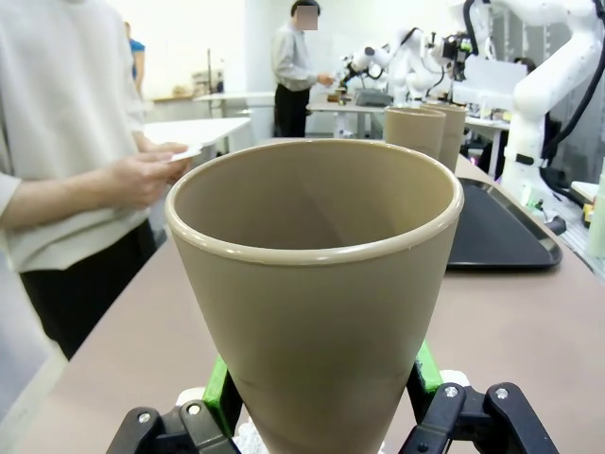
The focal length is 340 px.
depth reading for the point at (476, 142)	107.2 inches
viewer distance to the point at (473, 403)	3.5 inches
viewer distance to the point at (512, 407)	3.1 inches
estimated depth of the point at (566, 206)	37.9 inches
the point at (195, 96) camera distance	155.4 inches
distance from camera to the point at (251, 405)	4.1 inches
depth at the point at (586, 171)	107.2 inches
